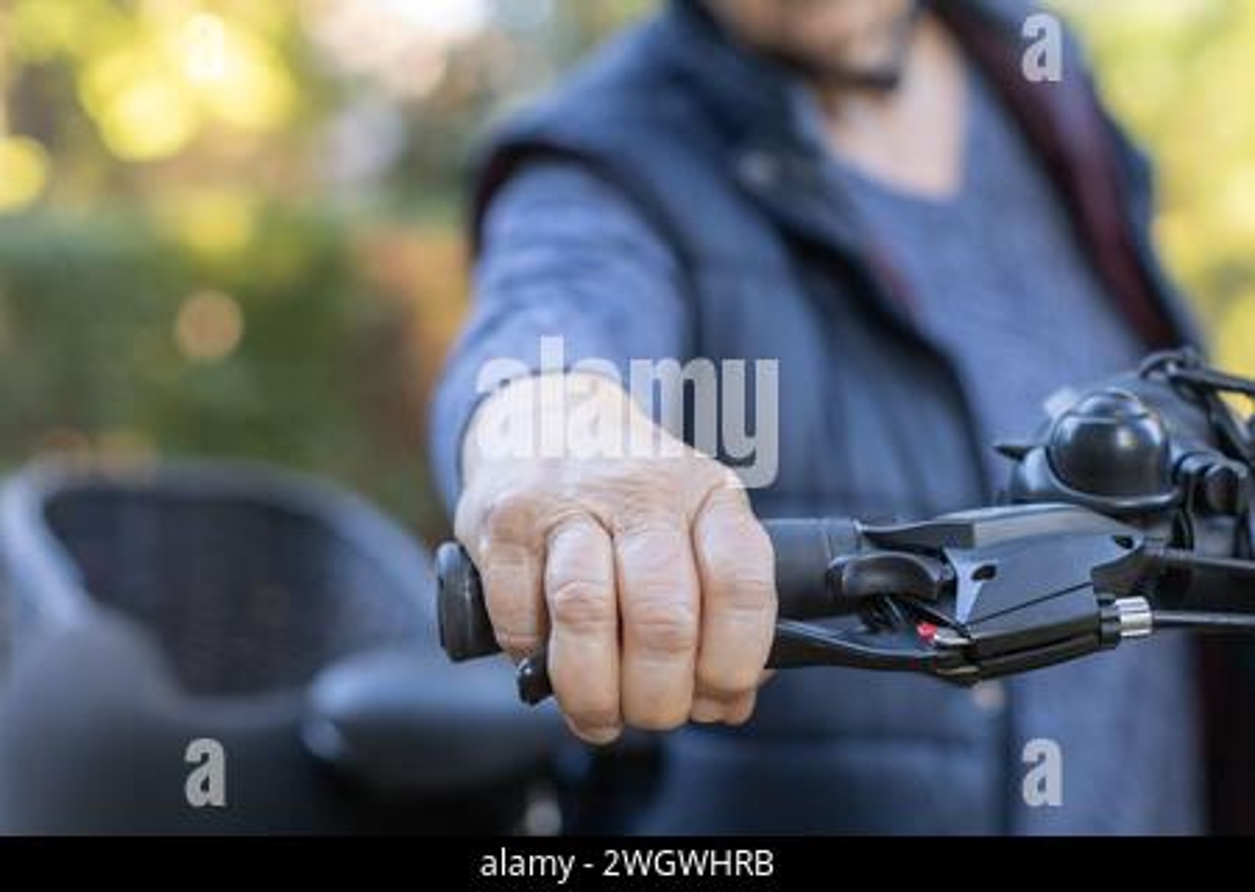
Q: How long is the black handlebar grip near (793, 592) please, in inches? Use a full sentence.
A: The estimated length of the black handlebar grip near (793, 592) is 4.8 in.
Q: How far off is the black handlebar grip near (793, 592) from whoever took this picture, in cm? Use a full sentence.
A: From the viewpoint of this photo, the black handlebar grip near (793, 592) is 82.2 cm away.
